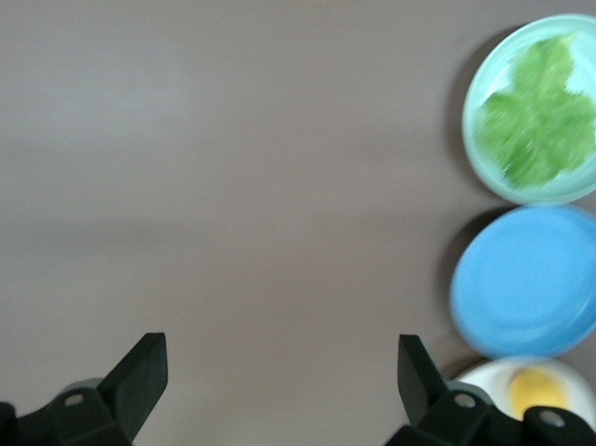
Input: Does the lettuce sit on the left-hand side of the gripper in this picture? Reply YES or NO.
Output: NO
Input: Would the gripper still be short of the lettuce after advancing 12 centimeters in the direction it points? Reply YES or NO.
Output: YES
Input: Lateral shift needed to align the end effector with the green plate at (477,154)? Report lengths in cm.
Output: I'd say 20.0 centimeters right.
Input: Estimate how much forward motion is left before the fingertips draw level with the green plate. Report lengths in cm.
Output: Close to 28.2 centimeters.
